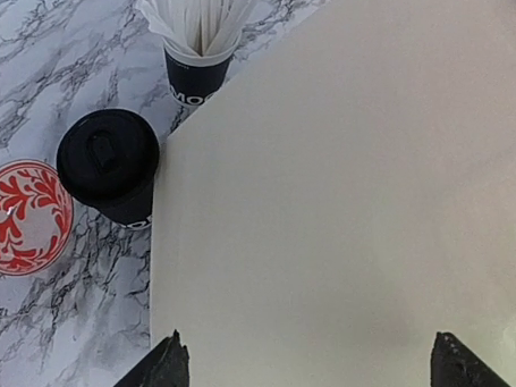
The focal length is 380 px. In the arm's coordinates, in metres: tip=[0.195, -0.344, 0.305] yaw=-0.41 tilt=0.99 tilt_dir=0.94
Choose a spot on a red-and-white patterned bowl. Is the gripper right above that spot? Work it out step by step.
Red-and-white patterned bowl: at (22, 208)
Where the gripper would land: (218, 356)
Offset right in the picture ≈ -0.225 m
Offset up in the picture ≈ 0.118 m
Picture right, in the arm's axes = (cos(yaw), sin(yaw)) = (cos(-0.41), sin(-0.41)) = (0.917, -0.399)
Picture up, in the arm's axes = (-sin(yaw), cos(yaw)) = (0.399, 0.917)
Move = offset right × picture right + offset up × picture up = -0.225 × (0.917, -0.399) + 0.118 × (0.399, 0.917) = (-0.159, 0.198) m
New position = tip + move = (0.195, -0.344) + (-0.159, 0.198) = (0.036, -0.146) m
Distance to move = √((-0.159)² + 0.198²) = 0.254 m
Lined up (within 0.02 m)? 0.254 ≥ 0.02, so no
